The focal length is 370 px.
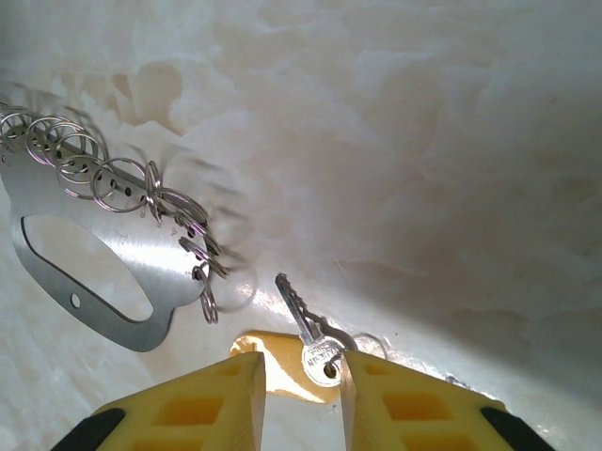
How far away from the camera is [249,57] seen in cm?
13.0

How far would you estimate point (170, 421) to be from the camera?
0.070m

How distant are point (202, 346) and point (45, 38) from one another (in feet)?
0.539

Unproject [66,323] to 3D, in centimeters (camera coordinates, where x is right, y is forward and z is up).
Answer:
(-12.7, 19.8, -5.1)

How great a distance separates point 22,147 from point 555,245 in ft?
0.789

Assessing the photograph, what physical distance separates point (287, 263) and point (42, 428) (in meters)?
0.206

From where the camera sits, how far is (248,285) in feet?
0.467

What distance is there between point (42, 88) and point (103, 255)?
89mm

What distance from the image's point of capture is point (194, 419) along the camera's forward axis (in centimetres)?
7.4

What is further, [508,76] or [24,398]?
[24,398]

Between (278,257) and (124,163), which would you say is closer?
(278,257)

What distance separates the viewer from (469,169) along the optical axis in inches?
4.11

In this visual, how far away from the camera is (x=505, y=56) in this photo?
9.7 centimetres

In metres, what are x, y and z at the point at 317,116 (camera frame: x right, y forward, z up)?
(0.005, 0.122, 0.037)

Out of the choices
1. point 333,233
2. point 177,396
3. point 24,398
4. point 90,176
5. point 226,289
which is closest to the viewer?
point 177,396

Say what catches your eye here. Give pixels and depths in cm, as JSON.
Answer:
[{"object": "yellow tag", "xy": [282, 371], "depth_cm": 13.9}, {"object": "flat silvery plate", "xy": [165, 259], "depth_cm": 15.8}]

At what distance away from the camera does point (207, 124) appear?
0.141 meters

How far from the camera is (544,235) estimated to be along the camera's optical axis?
9.8 cm
